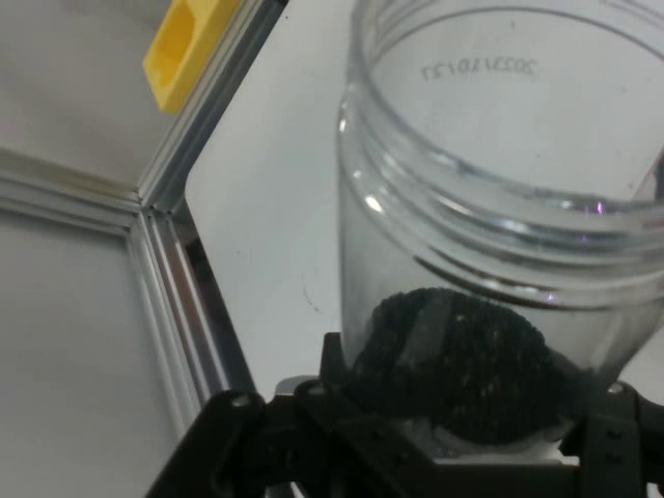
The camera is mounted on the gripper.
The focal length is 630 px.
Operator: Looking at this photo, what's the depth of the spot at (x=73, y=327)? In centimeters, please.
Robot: 78.1 cm
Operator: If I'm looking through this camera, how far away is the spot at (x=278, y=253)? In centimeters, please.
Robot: 60.0 cm
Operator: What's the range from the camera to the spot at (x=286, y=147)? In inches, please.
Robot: 24.5 in
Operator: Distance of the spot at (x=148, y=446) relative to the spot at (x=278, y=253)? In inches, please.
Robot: 11.6 in
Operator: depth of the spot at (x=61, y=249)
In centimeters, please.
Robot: 87.7 cm
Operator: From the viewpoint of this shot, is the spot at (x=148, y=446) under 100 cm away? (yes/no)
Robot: Yes
